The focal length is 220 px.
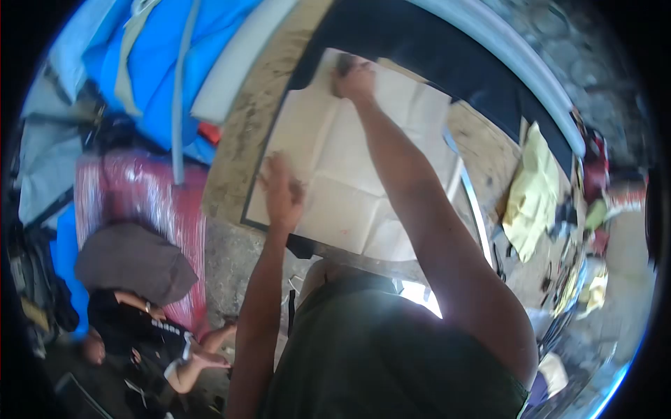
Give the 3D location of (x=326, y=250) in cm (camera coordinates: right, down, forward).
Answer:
(-2.0, 8.2, 53.9)

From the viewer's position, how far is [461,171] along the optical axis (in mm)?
535

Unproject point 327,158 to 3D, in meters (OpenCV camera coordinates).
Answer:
(-0.017, -0.144, 0.505)

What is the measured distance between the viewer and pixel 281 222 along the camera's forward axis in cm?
44.8

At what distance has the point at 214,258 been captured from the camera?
57.70 inches

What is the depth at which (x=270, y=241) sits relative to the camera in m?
0.443

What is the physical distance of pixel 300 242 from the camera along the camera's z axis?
0.533m

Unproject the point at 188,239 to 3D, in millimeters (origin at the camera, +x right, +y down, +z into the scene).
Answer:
(-890, 128, 1079)

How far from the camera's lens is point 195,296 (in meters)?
1.226

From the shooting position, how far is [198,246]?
4.058 feet

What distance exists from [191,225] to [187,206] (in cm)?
14.2

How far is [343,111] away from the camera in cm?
48.9

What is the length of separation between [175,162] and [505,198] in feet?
3.424

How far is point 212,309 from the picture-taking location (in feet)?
5.098

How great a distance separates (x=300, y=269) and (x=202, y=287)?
0.801 metres

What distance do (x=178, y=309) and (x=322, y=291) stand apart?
1120 mm

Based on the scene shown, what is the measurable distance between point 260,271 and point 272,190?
17.9 cm

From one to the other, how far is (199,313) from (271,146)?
1.515 metres
